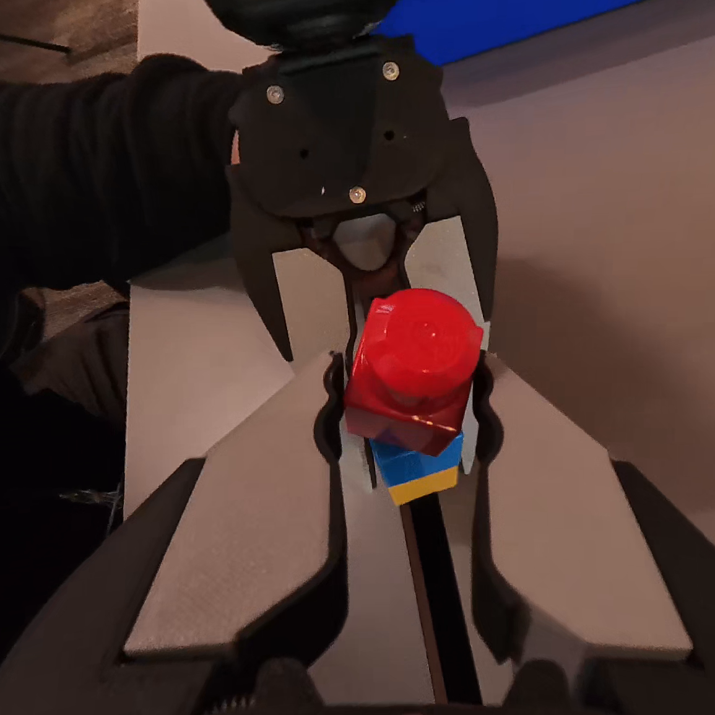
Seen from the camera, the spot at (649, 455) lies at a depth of 0.222 meters.
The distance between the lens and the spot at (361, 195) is 0.185 meters.
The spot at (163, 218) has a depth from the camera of 0.340 meters.
